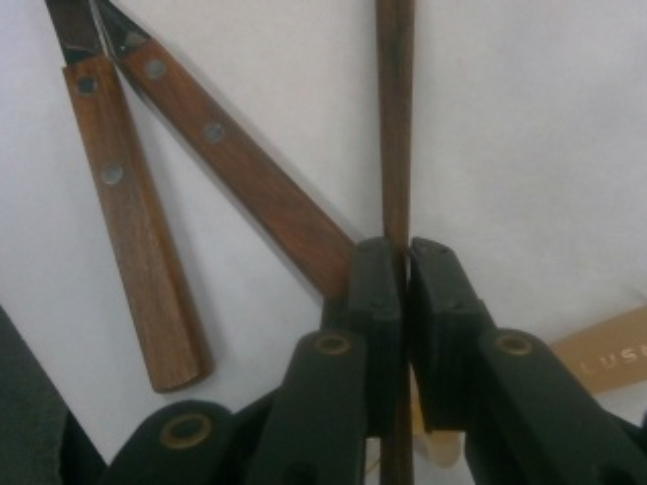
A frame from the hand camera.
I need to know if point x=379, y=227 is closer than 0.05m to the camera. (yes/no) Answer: no
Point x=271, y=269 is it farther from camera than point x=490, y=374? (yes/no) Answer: yes
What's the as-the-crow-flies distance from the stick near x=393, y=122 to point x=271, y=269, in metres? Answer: 0.057m
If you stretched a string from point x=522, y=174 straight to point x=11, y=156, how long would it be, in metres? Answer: 0.155m
